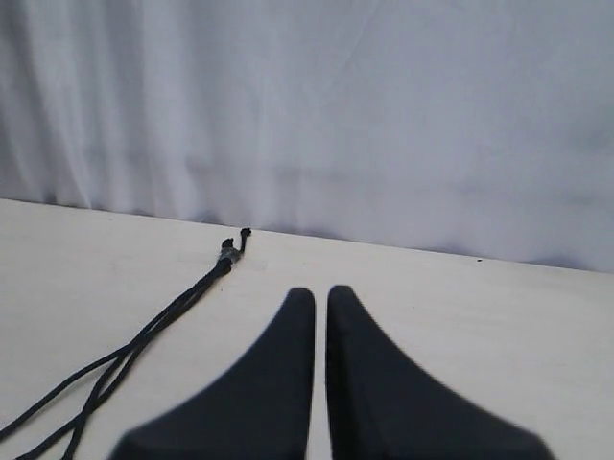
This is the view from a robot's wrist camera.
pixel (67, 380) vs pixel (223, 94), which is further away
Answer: pixel (223, 94)
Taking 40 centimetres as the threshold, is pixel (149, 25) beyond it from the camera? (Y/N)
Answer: Y
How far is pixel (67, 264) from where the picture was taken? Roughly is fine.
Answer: 70 centimetres
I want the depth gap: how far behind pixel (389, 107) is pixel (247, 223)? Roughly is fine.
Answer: 15 centimetres
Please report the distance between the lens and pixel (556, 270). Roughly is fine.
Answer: 73 centimetres
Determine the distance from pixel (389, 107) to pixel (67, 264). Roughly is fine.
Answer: 52 centimetres
